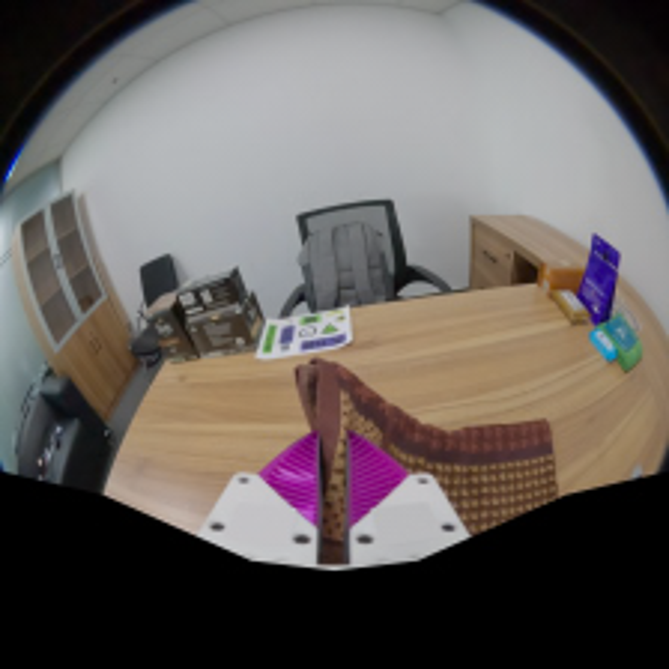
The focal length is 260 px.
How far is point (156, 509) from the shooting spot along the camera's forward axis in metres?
0.248

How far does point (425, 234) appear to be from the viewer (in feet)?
4.970

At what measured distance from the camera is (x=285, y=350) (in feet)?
1.674

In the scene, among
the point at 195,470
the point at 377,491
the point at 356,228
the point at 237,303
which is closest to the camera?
the point at 377,491

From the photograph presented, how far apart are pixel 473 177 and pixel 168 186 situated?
198.9 centimetres

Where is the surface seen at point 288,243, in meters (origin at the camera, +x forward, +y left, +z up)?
(1.543, 0.290, 0.560)

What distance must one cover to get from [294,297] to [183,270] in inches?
45.35

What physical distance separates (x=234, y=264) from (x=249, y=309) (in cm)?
126.1

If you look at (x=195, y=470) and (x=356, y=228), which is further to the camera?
(x=356, y=228)

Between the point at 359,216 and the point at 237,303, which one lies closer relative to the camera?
the point at 237,303

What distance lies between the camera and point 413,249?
62.07 inches

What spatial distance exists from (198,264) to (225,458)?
1.623 metres

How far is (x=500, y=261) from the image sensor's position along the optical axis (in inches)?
37.05

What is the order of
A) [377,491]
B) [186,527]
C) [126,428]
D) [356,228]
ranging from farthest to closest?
[126,428] → [356,228] → [186,527] → [377,491]

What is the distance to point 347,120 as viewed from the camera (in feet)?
3.645

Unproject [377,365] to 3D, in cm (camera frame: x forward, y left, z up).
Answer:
(42.9, -7.1, -5.4)

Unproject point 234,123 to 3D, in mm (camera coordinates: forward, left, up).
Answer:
(1067, 595, 1242)

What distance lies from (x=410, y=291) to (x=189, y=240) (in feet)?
5.178

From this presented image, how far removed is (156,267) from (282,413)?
5.696 ft

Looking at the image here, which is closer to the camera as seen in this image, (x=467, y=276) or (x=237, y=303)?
(x=237, y=303)

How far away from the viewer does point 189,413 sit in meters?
0.409

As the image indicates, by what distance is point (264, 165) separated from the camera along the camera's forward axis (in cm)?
125.5

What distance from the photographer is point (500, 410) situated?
30.4 cm
